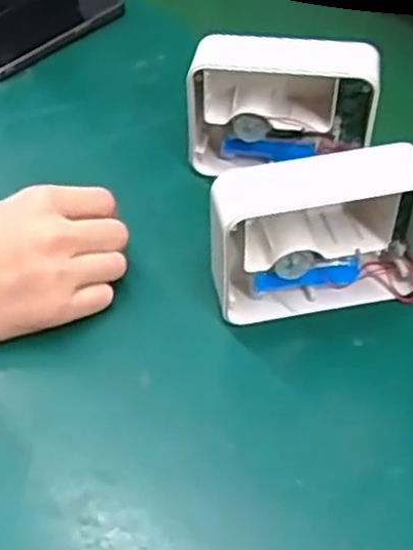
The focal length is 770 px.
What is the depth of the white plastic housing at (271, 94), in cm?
54.9
